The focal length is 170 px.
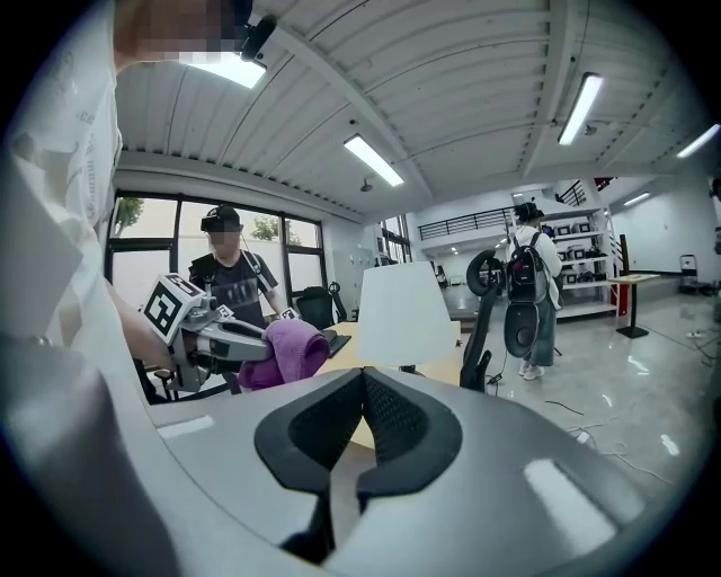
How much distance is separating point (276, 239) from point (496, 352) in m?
3.740

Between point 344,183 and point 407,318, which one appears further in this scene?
point 344,183

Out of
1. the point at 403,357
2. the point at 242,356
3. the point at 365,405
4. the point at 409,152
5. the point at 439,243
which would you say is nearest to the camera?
the point at 365,405

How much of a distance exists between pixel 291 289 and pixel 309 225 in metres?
1.408

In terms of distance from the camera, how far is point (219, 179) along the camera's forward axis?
162.4cm

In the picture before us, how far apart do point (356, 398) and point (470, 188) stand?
4.173m

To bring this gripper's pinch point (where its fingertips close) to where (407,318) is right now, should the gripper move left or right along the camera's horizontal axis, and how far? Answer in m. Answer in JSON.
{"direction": "right", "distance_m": 0.078}

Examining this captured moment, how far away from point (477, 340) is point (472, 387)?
0.307m

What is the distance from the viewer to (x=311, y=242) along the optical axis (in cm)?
335.0

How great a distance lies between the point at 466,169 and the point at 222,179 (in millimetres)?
3941

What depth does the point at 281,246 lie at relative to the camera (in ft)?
9.105

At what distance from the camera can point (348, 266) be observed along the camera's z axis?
3.154 m

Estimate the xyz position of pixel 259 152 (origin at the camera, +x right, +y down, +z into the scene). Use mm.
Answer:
(-1326, -1692, 1643)

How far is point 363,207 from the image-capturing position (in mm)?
3878

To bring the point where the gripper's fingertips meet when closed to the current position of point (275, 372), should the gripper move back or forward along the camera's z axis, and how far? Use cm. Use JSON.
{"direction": "forward", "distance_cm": 9.4}

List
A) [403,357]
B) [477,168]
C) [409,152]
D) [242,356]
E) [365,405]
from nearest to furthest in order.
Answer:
[365,405], [242,356], [403,357], [409,152], [477,168]

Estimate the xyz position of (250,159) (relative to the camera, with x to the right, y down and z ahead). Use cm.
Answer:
(-149.8, -167.0, 170.4)

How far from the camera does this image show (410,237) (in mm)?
4993

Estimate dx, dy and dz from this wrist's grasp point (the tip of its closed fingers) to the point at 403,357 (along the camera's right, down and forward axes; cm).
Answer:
(7.1, 6.2, 14.7)

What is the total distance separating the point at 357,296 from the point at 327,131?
8.684 ft

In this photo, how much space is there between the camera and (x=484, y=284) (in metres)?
0.557

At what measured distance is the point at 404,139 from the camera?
181.6 centimetres

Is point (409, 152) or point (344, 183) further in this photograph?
point (344, 183)

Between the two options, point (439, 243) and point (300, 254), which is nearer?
point (300, 254)

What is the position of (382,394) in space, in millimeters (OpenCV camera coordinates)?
(11, 61, 85)

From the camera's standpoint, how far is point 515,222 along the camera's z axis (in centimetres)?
216.1

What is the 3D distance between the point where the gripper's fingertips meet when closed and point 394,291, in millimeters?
189
